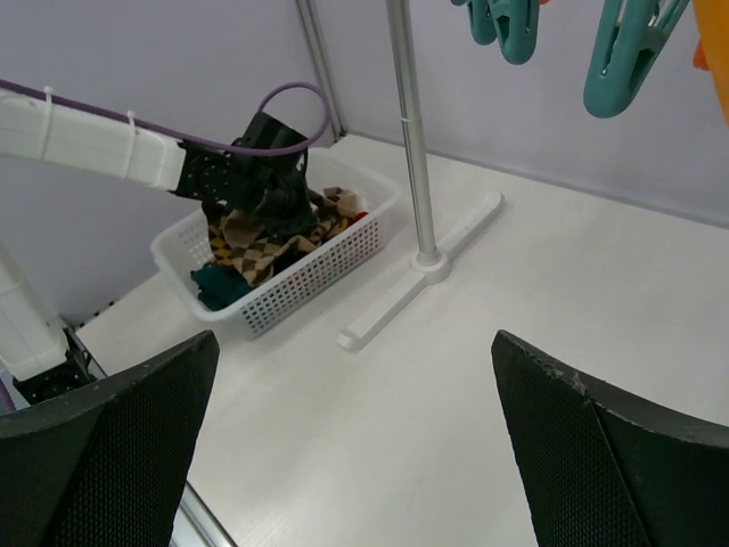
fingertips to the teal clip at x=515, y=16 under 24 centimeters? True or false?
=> True.
